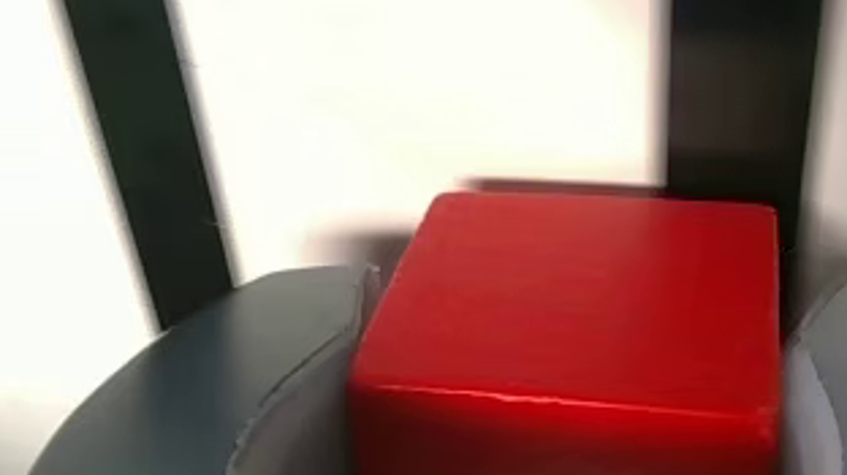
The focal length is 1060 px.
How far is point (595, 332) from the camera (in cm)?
10.4
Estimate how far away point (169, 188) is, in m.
0.15
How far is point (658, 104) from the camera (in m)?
0.12
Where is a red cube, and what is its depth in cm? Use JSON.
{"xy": [568, 432], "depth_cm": 9.8}
